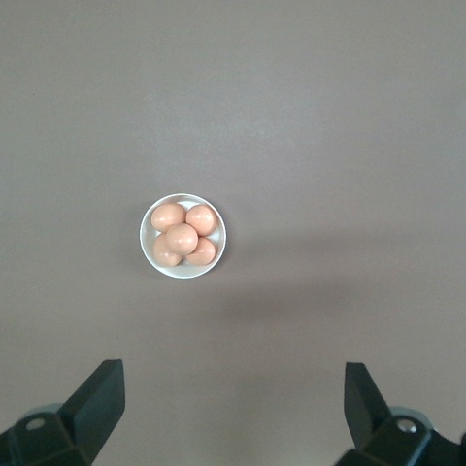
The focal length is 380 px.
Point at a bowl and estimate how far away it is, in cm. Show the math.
Pixel: (184, 271)
Edges: (140, 235), (225, 235)
Span in the image = 225 - 140 = 85 px
Physical span ≈ 12.1 cm
Distance from the camera = focal length × physical span / span in the image = 380 × 12.1 / 85 = 54.1 cm
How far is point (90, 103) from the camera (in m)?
0.536
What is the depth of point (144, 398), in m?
0.604
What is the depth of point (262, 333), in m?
0.593
